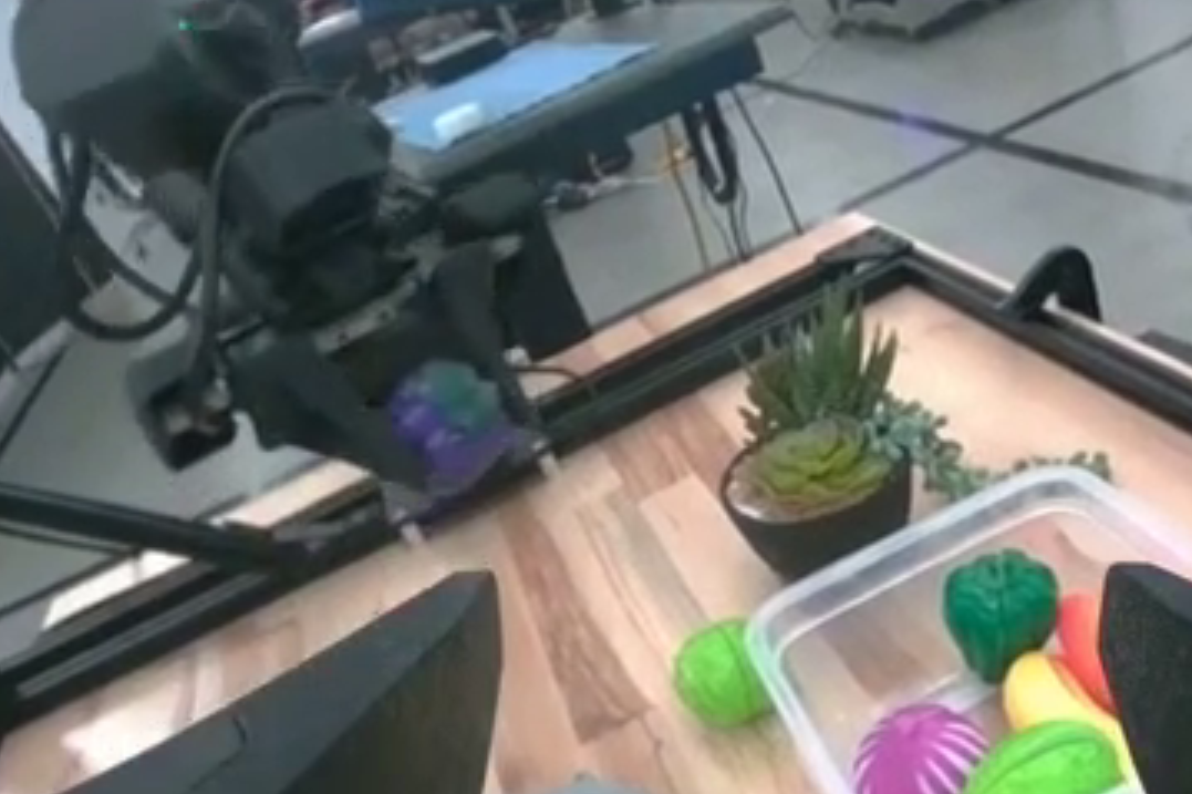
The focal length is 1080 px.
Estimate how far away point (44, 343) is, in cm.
443.8
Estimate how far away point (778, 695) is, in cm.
42.3
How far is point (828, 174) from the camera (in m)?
3.658
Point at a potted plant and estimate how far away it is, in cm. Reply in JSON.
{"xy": [841, 436], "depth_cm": 54.3}
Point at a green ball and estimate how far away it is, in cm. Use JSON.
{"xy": [722, 692], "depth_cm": 49.2}
